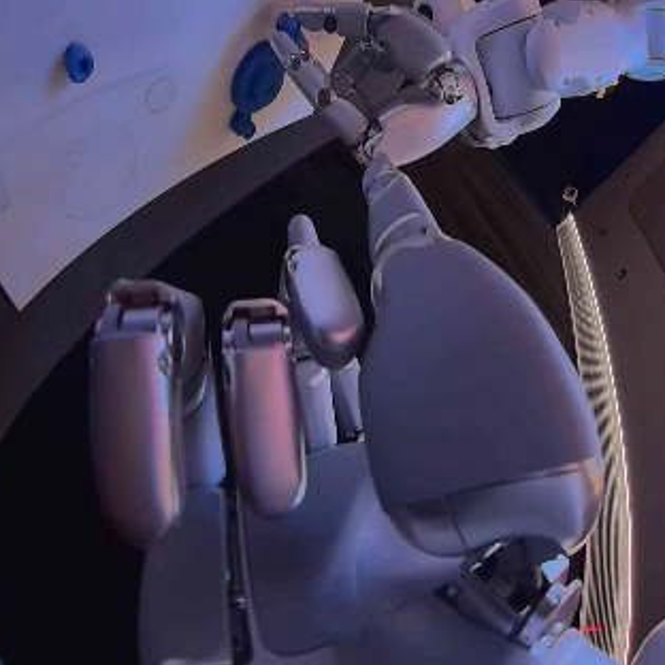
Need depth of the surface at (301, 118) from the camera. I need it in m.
0.360 m

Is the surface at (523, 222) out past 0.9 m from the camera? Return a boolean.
True

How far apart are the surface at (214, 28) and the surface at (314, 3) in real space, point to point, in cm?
9.5 cm

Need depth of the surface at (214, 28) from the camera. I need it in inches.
5.9 in

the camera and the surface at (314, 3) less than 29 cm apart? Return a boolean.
True

